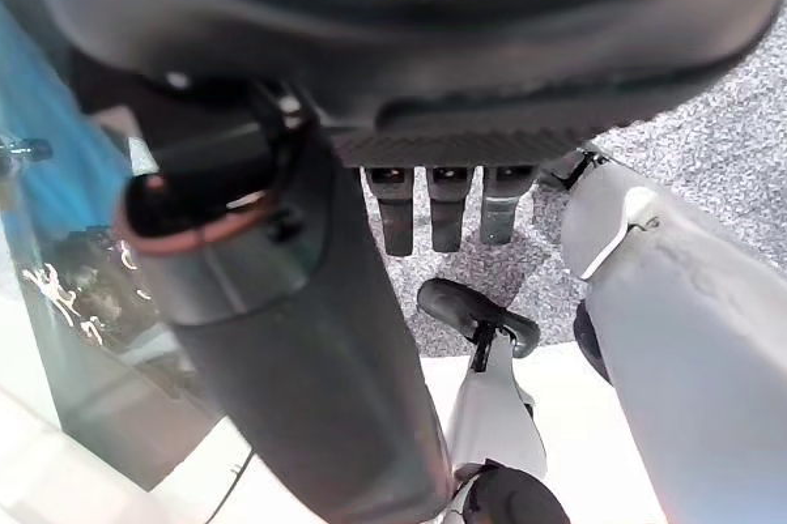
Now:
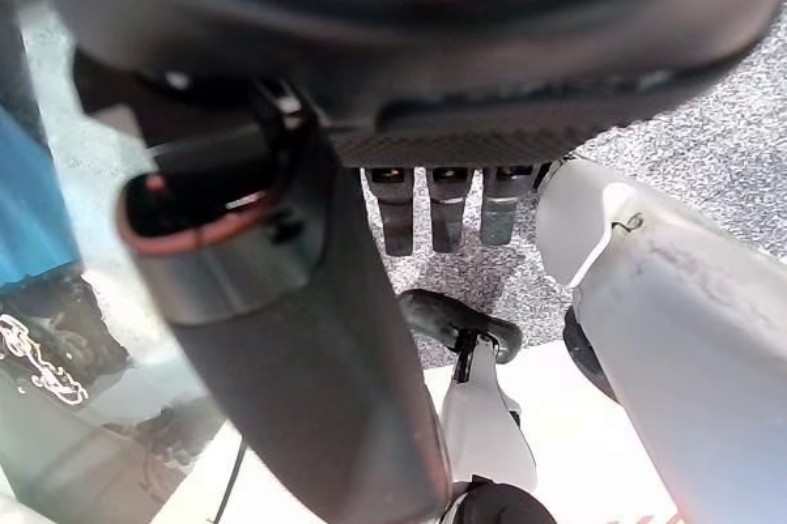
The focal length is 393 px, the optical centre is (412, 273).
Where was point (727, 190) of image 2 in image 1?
[763, 207]
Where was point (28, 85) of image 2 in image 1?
hidden
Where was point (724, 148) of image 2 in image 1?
[764, 165]
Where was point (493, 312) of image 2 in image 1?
[514, 308]
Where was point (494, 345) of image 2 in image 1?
[512, 340]
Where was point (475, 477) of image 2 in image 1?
[488, 461]
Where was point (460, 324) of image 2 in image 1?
[480, 316]
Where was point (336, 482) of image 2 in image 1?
on the gripper
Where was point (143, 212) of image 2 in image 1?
on the gripper
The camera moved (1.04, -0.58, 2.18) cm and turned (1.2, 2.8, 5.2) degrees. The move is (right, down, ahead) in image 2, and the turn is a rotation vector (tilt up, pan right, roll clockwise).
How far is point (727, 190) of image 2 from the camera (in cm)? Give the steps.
Match in image 1: (763, 207)
Lens distortion: small
With the camera's turn undone = (763, 207) rotated by (-1.2, -2.8, -5.2) degrees = (722, 189)
Parallax in x = 722 − 727 = -5 px, too small to triangulate
Depth ≈ 57.3 cm
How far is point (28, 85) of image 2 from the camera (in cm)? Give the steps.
Match in image 1: hidden, so can't triangulate
Depth ≈ 57.5 cm
